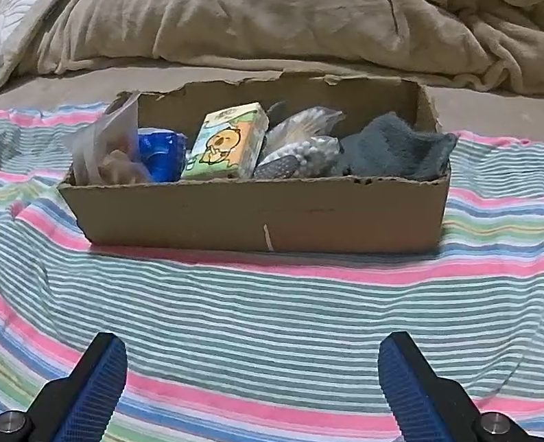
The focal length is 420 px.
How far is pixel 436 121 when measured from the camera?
10.10 inches

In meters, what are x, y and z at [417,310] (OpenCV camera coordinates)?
(0.087, 0.053, 0.238)

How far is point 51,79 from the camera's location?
0.614 metres

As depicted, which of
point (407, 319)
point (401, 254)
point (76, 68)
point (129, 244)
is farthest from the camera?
point (76, 68)

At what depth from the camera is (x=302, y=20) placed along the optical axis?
0.475m

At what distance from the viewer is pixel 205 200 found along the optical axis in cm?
25.0

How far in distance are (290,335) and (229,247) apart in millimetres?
77

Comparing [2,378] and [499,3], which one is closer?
[2,378]

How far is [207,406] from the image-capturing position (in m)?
0.230

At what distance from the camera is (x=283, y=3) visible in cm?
47.2

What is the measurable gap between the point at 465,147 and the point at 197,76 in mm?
355

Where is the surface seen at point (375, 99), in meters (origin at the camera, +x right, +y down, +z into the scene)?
(0.081, -0.094, 0.315)

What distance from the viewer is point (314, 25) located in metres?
0.475

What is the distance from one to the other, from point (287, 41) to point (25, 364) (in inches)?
17.94

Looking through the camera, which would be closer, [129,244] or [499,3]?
[129,244]

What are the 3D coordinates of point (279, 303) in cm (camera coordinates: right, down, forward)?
(0.5, 5.1, 25.7)

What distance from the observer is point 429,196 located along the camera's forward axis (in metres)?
0.228

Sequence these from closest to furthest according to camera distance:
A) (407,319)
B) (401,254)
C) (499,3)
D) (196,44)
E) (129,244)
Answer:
(407,319) → (401,254) → (129,244) → (499,3) → (196,44)

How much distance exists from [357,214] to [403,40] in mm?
307

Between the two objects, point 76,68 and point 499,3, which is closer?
point 499,3

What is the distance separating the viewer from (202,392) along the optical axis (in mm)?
234

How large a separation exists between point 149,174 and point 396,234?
0.168 metres

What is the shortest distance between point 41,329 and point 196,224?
0.140 meters
